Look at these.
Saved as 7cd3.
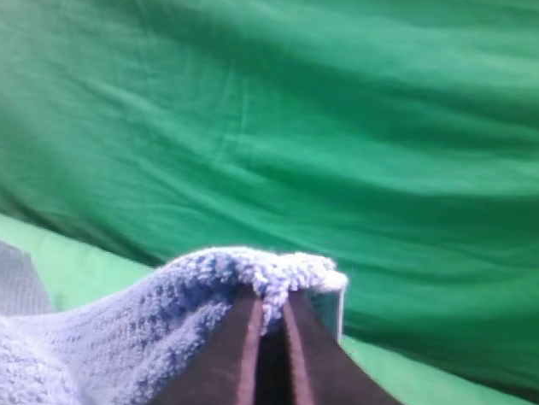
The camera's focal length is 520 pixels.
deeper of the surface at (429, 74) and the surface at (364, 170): The surface at (364, 170)
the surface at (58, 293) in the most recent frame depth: 62.7 cm
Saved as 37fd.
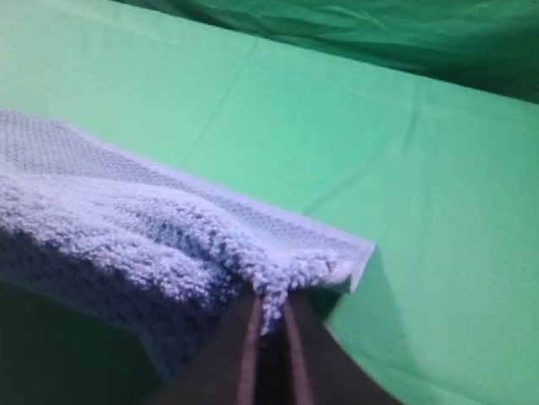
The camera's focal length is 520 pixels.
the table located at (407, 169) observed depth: 56.7 cm
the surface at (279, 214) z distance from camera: 52.1 cm
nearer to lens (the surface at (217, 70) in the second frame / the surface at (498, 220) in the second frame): The surface at (498, 220) in the second frame
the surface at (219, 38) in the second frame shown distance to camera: 71.2 cm
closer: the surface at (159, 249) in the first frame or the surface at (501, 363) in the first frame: The surface at (501, 363) in the first frame
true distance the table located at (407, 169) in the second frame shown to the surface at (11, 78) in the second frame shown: 50.8 cm
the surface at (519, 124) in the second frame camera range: 60.1 cm
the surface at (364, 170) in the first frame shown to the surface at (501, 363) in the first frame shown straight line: 28.9 cm
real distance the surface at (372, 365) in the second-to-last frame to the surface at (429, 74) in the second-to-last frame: 35.3 cm
